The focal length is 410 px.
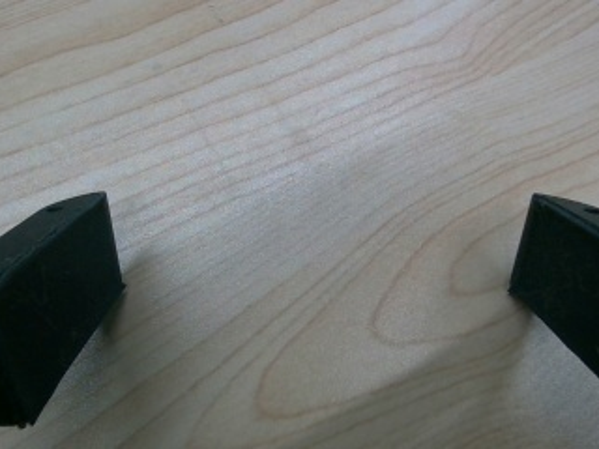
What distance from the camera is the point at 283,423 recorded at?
86 mm

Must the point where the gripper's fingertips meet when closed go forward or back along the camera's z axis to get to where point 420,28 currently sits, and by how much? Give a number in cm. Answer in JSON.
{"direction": "forward", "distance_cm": 2.2}

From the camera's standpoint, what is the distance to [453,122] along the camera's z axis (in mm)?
117

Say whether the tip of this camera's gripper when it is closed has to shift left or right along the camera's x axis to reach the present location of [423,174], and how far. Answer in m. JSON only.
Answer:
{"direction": "right", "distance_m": 0.031}

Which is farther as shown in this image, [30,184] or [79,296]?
[30,184]

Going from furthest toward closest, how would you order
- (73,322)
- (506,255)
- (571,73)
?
(571,73) > (506,255) > (73,322)

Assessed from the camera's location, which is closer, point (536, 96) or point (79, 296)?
point (79, 296)

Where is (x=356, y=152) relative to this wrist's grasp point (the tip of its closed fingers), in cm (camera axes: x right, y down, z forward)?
(1.3, -1.5, 0.4)

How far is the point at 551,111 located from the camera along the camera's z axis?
4.71 inches

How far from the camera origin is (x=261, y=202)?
0.105 m

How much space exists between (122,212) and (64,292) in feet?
0.130

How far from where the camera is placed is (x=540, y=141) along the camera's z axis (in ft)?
0.379

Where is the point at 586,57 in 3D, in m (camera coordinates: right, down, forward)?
(0.090, -0.052, 0.128)

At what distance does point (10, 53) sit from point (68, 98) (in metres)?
0.027

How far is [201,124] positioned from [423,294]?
7.4 cm

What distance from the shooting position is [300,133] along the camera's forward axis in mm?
113

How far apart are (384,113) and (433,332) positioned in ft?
0.201

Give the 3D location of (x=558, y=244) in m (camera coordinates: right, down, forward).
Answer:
(0.048, 0.004, 0.077)

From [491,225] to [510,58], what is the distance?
0.058 meters

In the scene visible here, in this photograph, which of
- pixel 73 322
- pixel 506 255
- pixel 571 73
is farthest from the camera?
pixel 571 73

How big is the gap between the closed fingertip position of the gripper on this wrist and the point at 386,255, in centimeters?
2.4

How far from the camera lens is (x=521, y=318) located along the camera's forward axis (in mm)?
96

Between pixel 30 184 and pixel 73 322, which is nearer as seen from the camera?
pixel 73 322

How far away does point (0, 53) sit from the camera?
0.120m

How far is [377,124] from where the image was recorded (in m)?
0.115

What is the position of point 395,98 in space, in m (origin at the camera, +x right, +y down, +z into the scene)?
(0.028, -0.037, 0.119)

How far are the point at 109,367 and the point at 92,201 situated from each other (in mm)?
38
